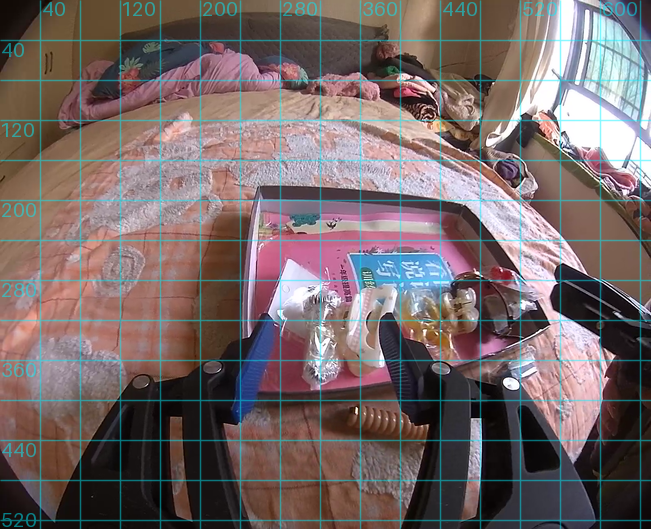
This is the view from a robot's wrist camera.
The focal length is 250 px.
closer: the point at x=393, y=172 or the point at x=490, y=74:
The point at x=393, y=172.
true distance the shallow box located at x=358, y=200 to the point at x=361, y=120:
64.5 centimeters.
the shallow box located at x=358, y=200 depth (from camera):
31.0 centimeters.
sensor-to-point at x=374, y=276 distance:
24.4 centimeters.
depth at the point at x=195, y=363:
15.8 centimeters.
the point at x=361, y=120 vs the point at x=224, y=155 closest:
The point at x=224, y=155.
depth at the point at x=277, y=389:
15.7 centimeters.
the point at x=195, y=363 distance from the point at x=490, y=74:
242.2 centimeters.
